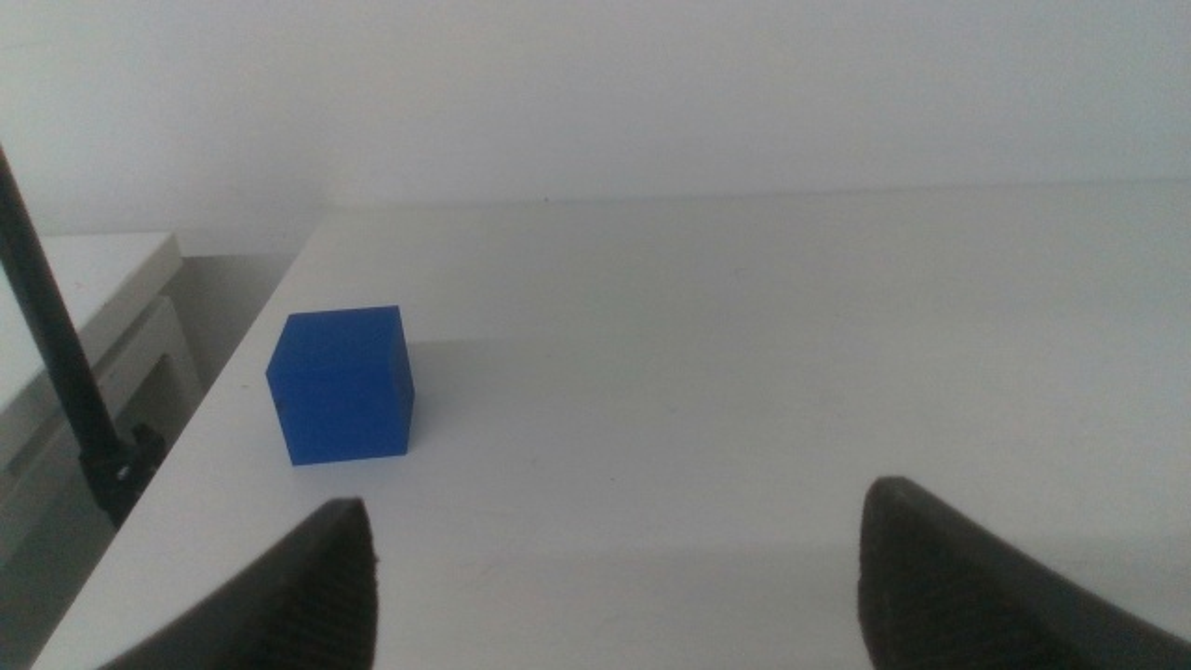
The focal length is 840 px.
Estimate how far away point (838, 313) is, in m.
0.48
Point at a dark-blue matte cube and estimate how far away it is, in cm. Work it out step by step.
Position in the image: (341, 378)
Edges: (333, 311), (348, 458)
Span in pixels = sqrt((348 - 333)^2 + (458 - 311)^2) = 148 px
Real span: about 6.9 cm
Depth = focal length * real span / span in pixels = 840 * 6.9 / 148 = 39.2 cm
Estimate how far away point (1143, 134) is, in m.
0.60
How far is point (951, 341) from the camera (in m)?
0.45
